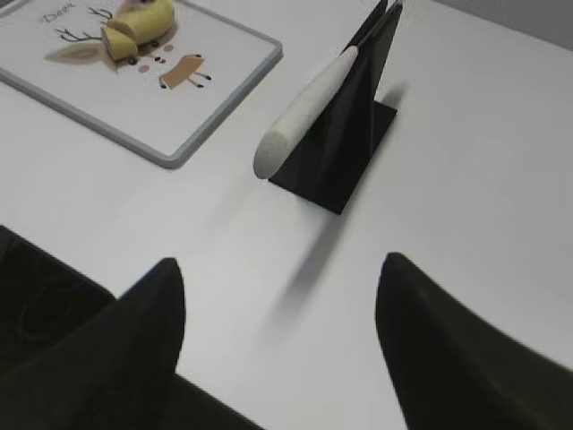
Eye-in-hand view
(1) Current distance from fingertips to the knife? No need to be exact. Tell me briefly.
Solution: 7 inches away.
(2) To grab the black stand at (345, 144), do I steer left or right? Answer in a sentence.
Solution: Pretty sure it's right.
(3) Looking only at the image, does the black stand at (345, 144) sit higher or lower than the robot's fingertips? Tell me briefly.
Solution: The black stand at (345, 144) is higher in the image.
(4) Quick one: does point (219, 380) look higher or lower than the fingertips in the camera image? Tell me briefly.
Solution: In the camera image, point (219, 380) appears lower than the fingertips.
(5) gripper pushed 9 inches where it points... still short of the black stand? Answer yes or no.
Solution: Yes
